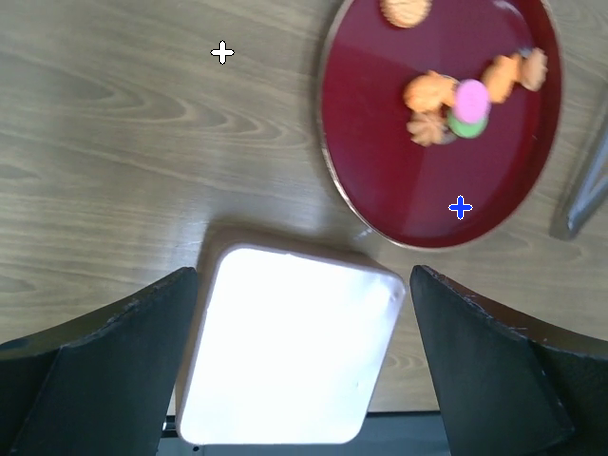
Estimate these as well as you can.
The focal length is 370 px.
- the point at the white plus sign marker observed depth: 12.3 inches.
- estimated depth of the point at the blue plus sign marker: 16.8 inches.
